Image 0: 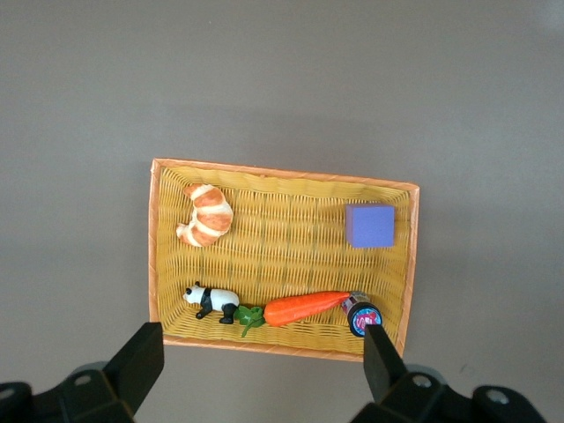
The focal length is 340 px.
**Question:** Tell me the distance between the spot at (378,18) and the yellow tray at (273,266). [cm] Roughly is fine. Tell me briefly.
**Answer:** About 43cm apart.

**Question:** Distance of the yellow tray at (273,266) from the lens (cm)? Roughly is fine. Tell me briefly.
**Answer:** 57cm, roughly.

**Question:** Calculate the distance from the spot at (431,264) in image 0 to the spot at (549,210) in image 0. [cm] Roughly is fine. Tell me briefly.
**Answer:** About 22cm, straight-line.

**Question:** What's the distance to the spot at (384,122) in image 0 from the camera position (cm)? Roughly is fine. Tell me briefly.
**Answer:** About 55cm.

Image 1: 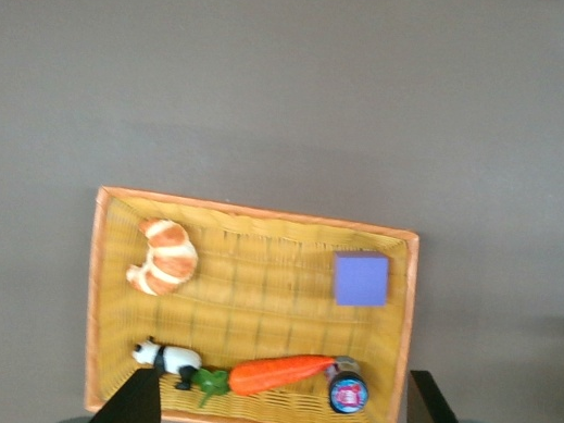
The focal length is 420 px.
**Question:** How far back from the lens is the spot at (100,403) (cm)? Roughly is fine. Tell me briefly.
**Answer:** Depth: 53cm.

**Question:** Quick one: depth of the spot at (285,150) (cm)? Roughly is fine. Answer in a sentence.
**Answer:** The camera is 57cm from the spot at (285,150).

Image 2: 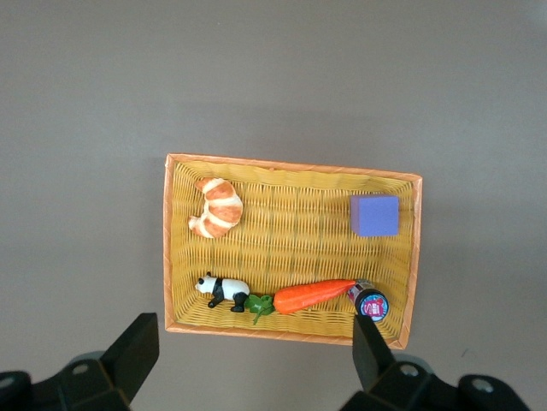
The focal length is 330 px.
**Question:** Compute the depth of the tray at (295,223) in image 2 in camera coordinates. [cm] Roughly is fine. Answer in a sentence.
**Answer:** The depth is 57cm.

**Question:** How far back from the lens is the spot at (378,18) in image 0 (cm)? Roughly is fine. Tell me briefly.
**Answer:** Approximately 53cm.

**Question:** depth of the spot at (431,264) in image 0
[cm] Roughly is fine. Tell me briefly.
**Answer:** Maybe 58cm.

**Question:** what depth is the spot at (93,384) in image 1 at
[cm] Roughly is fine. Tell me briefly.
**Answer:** Depth: 53cm.

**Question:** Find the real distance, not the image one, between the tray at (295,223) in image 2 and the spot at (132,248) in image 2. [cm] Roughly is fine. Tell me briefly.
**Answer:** About 29cm.

